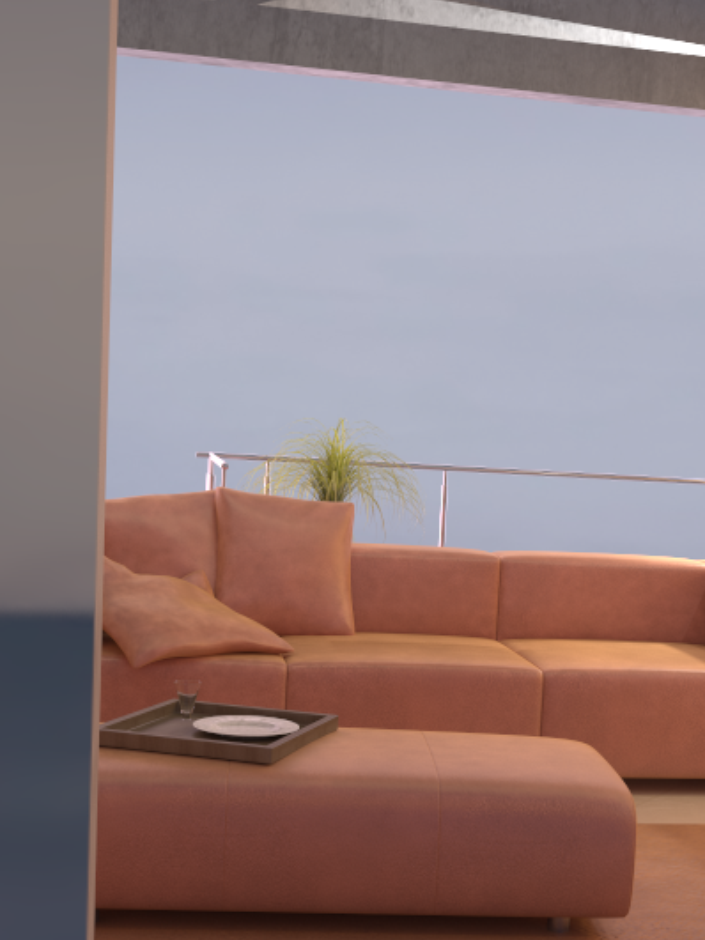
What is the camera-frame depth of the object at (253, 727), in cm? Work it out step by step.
Edges: (192, 725), (299, 727)
Real size across the view: about 24.3 cm
Size in the image = sqrt((299 - 192)^2 + (727 - 725)^2) = 107 px
Focal length: about 1570 px
Distance = focal length * real size / size in the image = 1570 * 24.3 / 107 = 356.6 cm
